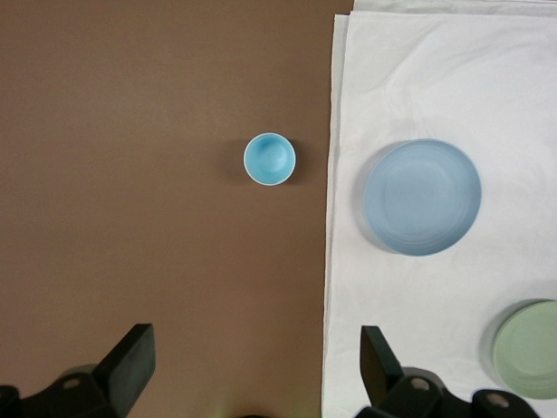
Seen from the camera, the spot at (375,147) lies at a depth of 0.593 meters.
The depth of the spot at (250,317) is 0.647 meters.
The distance of the spot at (375,147) from the spot at (115,316) is about 0.561 meters.
The depth of the spot at (115,316) is 0.649 meters.
Seen from the camera, the spot at (523,22) lies at a depth of 0.557 meters.
The distance from the camera to the spot at (388,264) is 0.628 meters.
